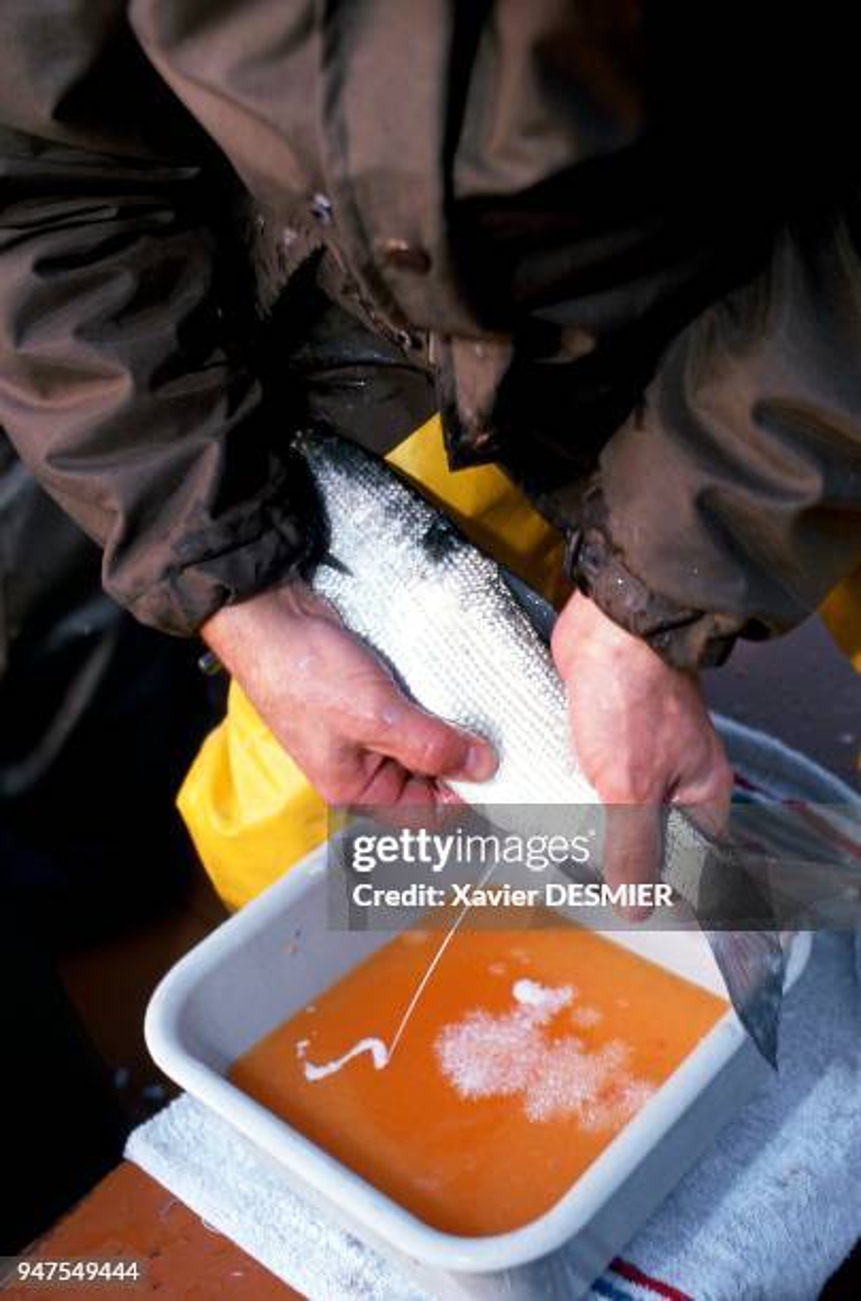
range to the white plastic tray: 99.4 cm
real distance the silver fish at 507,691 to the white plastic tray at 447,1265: 34.9 cm
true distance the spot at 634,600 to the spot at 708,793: 13.1 cm
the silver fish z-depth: 121.4 cm
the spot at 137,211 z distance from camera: 117.5 cm
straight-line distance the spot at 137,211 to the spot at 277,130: 21.5 cm
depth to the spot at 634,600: 109.1 cm
